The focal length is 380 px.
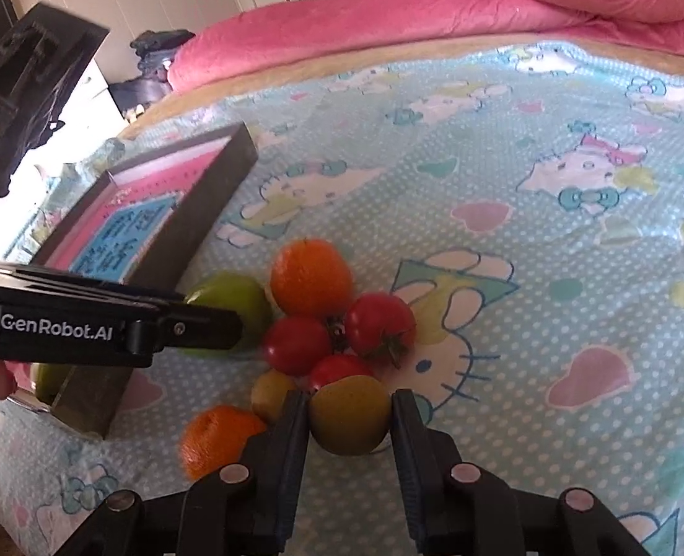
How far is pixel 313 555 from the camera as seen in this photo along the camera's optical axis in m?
0.108

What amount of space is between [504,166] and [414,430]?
0.213m

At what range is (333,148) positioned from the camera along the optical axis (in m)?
0.326

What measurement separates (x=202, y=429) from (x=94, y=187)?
401 millimetres

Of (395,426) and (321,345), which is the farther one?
(321,345)

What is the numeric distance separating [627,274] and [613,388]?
0.068 metres

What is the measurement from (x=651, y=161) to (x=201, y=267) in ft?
1.107

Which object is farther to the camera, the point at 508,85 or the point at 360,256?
the point at 508,85

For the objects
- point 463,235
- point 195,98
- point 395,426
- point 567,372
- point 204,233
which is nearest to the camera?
point 395,426

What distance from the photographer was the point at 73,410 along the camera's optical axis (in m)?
0.159

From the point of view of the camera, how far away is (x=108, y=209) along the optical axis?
15.15 inches

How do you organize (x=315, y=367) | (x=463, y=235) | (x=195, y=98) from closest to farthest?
1. (x=315, y=367)
2. (x=463, y=235)
3. (x=195, y=98)

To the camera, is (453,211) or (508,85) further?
(508,85)

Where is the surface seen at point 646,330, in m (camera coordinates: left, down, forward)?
(-0.132, 0.020, 0.125)

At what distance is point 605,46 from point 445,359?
25.72 inches

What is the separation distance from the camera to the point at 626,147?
221mm

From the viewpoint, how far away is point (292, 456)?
0.274 feet

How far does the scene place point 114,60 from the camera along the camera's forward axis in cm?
165.2

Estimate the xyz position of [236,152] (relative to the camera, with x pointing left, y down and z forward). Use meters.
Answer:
(0.096, -0.115, 0.325)

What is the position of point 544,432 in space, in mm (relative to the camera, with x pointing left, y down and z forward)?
(-73, 55, 116)

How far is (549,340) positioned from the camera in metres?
0.144

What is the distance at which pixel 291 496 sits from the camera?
0.075 meters

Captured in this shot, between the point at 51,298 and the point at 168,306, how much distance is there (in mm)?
58
